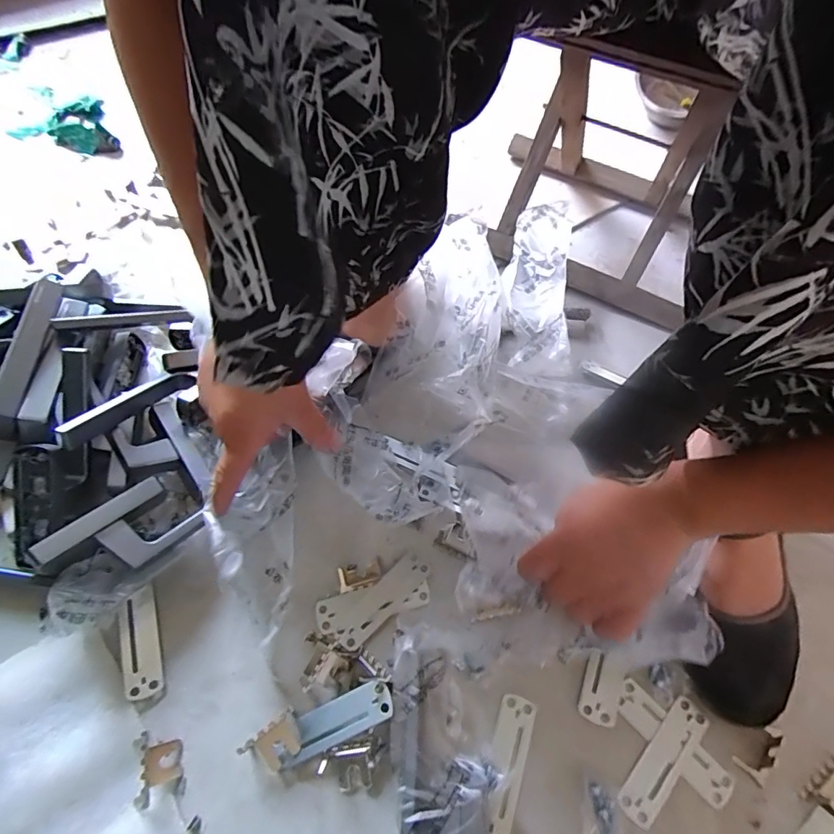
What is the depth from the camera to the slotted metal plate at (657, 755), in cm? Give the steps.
Opposite edges: (696, 708), (629, 819)
Actual span parallel to the image plane ≈ 9.7 cm
Span in pixels = √((696 - 629)² + (819 - 708)²) = 130 px
Focal length ≈ 480 px
Distance = focal length × actual span / span in pixels = 480 × 9.7 / 130 = 35.8 cm
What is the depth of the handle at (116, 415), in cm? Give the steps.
Opposite edges: (57, 442), (191, 374)
Actual span parallel to the image plane ≈ 13.5 cm
Span in pixels = √((191 - 57)² + (442 - 374)²) = 150 px
Distance = focal length × actual span / span in pixels = 480 × 13.5 / 150 = 43.2 cm
